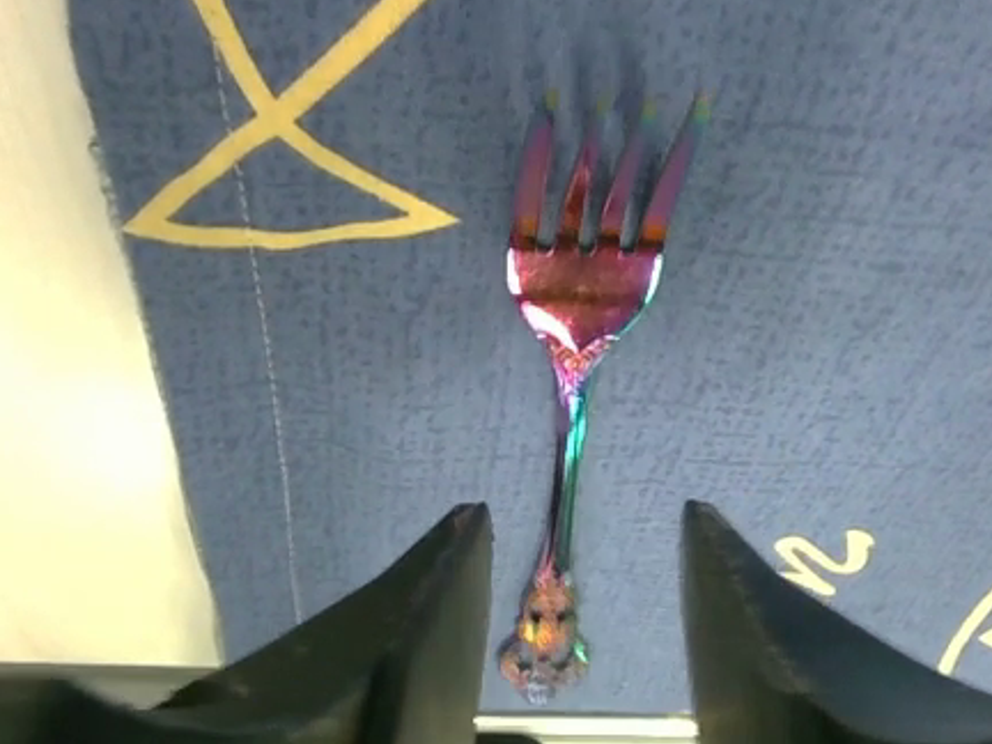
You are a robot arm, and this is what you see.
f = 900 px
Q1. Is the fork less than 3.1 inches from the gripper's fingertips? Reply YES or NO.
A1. YES

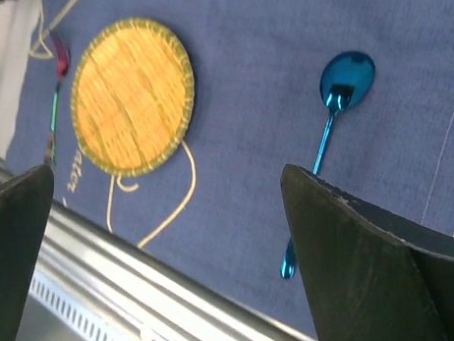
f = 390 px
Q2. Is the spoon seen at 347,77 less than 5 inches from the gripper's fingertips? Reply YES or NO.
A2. NO

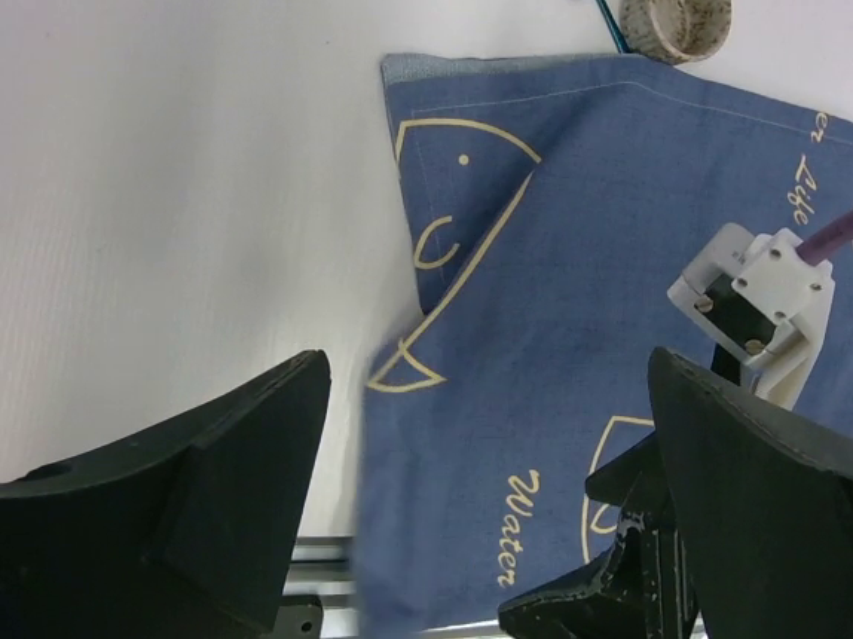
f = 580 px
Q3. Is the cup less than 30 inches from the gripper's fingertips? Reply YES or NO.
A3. YES

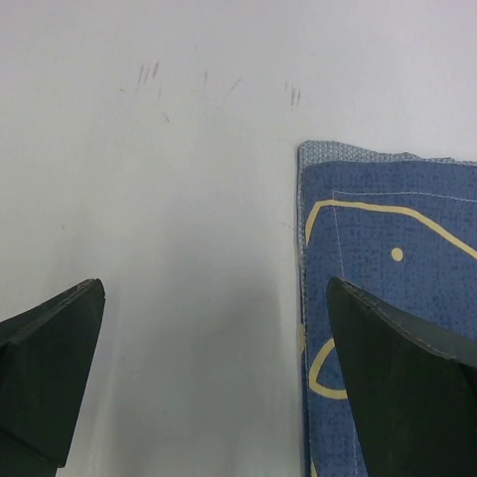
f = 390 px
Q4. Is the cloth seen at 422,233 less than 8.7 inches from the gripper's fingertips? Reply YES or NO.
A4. YES

